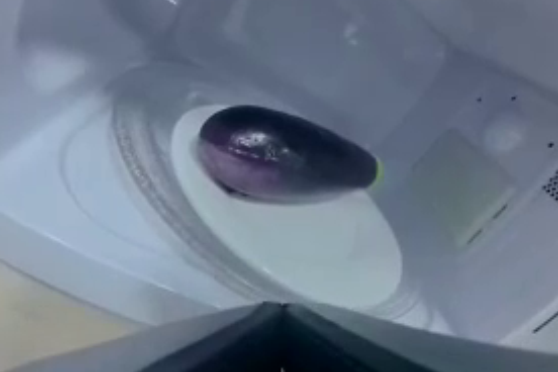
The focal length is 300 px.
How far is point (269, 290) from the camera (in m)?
0.136
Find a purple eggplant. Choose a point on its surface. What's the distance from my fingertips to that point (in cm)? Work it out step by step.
Where the fingertips would meet: at (301, 297), depth ≈ 11.0 cm
Purple eggplant: at (282, 150), depth ≈ 14.1 cm
Forward = object depth − fingertip depth = 14.1 − 11.0 = 3.1 cm
Right of the fingertips ≈ -0.7 cm
Down from the fingertips ≈ -5.6 cm
Distance = √(forward² + right² + down²) = √(3.1² + (-0.7)² + (-5.6)²) = 6.4 cm
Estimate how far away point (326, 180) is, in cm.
15.2
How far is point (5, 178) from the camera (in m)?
0.091
